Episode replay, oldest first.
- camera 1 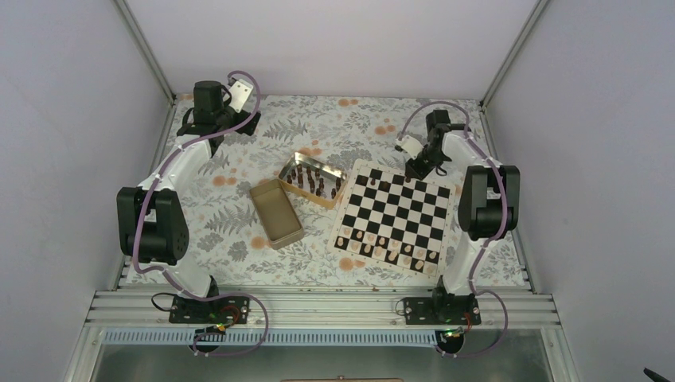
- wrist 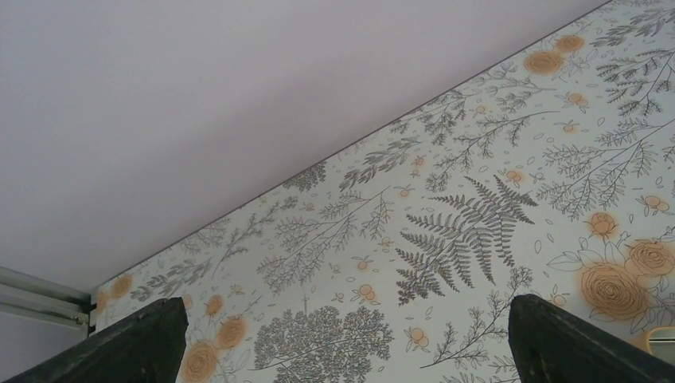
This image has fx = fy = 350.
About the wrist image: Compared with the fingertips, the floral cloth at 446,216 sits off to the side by 10.0 centimeters right.
